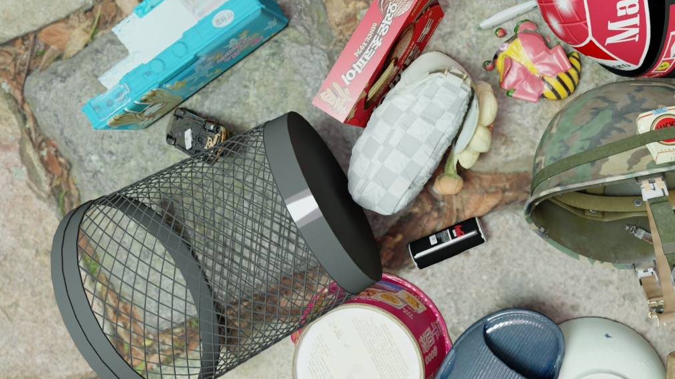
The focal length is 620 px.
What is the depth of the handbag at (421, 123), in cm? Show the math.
Opposite edges: (466, 71), (362, 207)
Real span ≈ 17.7 cm
Span in the image = √((466 - 362)² + (207 - 71)²) = 171 px
Distance from the camera = focal length × real span / span in the image = 620 × 17.7 / 171 = 64.2 cm
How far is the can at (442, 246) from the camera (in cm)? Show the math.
Opposite edges: (411, 258), (482, 228)
Real span ≈ 8.3 cm
Span in the image = √((482 - 411)² + (258 - 228)²) = 77 px
Distance from the camera = focal length × real span / span in the image = 620 × 8.3 / 77 = 66.8 cm
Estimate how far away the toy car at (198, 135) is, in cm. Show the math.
Opposite edges: (171, 116), (226, 139)
Real span ≈ 6.9 cm
Span in the image = √((226 - 171)² + (139 - 116)²) = 60 px
Distance from the camera = focal length × real span / span in the image = 620 × 6.9 / 60 = 71.3 cm
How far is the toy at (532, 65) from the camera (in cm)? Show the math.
Opposite edges: (506, 40), (571, 94)
Real span ≈ 9.0 cm
Span in the image = √((571 - 506)² + (94 - 40)²) = 85 px
Distance from the camera = focal length × real span / span in the image = 620 × 9.0 / 85 = 65.6 cm
